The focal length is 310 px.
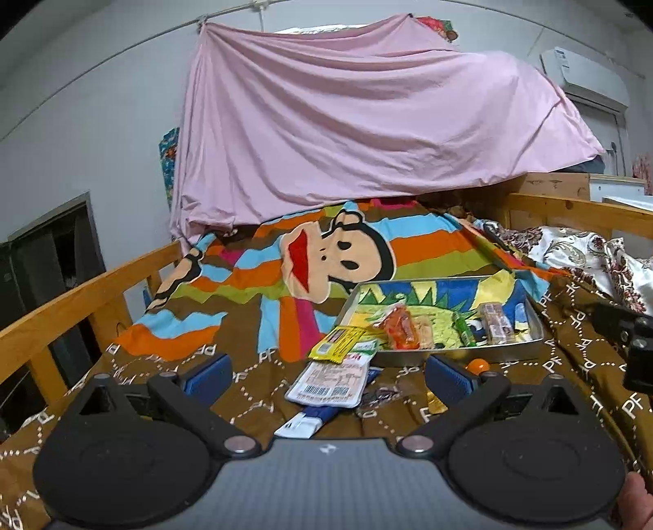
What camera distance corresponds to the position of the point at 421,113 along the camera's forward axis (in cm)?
83.6

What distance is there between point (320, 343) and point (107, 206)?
138.1 cm

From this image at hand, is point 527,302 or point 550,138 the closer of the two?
point 527,302

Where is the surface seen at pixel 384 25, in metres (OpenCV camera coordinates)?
(0.252, -1.174, 0.988)

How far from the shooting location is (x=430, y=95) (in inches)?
32.06

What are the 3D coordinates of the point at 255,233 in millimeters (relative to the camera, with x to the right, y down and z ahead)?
(-228, -153, 916)

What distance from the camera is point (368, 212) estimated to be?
0.88 m

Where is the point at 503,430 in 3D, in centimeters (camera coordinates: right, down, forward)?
(3.8, 3.2, 5.2)

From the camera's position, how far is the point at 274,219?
963 millimetres

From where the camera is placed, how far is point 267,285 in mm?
697

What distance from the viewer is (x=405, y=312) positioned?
0.50 metres

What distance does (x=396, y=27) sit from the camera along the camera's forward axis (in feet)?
3.28

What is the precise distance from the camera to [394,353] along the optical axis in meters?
0.44

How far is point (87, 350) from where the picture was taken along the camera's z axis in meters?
1.37

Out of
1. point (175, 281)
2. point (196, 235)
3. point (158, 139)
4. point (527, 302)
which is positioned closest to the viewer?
point (527, 302)

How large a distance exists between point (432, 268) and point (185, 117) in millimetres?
1022

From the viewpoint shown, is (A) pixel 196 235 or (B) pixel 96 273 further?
(B) pixel 96 273

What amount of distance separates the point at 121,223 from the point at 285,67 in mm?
1039

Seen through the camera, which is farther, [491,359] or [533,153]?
[533,153]

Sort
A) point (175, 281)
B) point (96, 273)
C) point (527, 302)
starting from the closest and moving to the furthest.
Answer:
point (527, 302), point (175, 281), point (96, 273)

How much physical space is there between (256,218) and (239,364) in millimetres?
664

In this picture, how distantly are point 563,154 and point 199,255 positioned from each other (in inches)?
48.12

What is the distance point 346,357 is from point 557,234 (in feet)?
1.97
